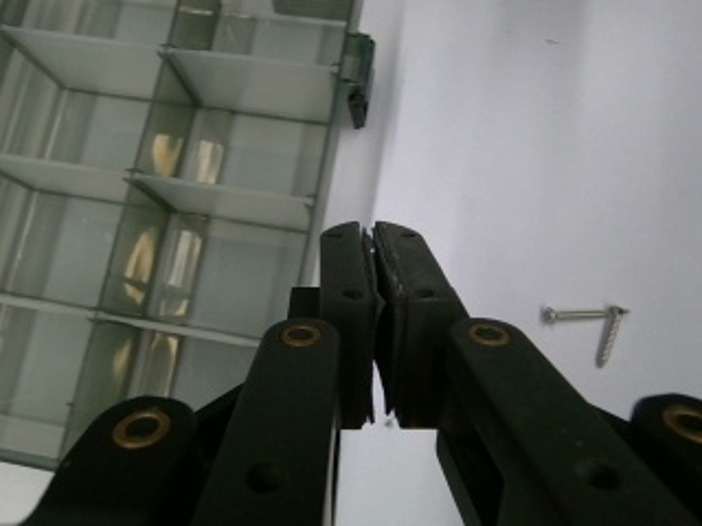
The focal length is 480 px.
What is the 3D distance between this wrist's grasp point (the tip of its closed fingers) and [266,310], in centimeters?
9.0

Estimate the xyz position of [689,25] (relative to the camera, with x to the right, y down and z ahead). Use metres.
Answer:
(0.149, -0.105, 0.214)

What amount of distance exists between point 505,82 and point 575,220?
6.7 cm

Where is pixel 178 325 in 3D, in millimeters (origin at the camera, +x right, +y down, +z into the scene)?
(-68, 25, 185)

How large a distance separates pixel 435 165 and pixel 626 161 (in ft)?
0.262

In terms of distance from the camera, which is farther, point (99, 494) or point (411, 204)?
point (411, 204)

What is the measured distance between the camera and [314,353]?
0.228 feet

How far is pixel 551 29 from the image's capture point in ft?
0.701

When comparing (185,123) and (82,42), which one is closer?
(82,42)

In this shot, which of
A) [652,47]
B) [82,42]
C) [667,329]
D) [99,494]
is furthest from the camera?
[652,47]

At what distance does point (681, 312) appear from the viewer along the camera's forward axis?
0.191 m

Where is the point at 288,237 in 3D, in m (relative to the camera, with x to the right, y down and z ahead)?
(-0.026, -0.010, 0.196)

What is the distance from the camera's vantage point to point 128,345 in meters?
0.177

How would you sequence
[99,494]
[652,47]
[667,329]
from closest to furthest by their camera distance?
[99,494] → [667,329] → [652,47]

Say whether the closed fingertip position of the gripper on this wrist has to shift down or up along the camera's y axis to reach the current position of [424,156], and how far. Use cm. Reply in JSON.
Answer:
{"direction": "up", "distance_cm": 4.7}

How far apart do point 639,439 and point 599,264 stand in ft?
0.489

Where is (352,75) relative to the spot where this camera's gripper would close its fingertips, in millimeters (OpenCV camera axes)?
(-6, -70, 62)

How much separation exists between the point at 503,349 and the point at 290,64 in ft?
0.431

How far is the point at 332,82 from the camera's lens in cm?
17.1

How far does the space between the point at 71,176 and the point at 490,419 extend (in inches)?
6.64

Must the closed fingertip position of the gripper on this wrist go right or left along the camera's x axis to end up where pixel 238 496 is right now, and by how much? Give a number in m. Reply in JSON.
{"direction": "left", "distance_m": 0.017}

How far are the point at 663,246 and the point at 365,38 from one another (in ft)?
0.475

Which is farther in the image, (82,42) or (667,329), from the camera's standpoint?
(667,329)

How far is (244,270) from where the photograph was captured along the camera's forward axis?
194mm

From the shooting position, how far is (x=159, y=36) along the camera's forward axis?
21.4 cm

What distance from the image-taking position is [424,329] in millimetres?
81

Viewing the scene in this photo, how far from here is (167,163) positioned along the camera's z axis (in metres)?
0.186
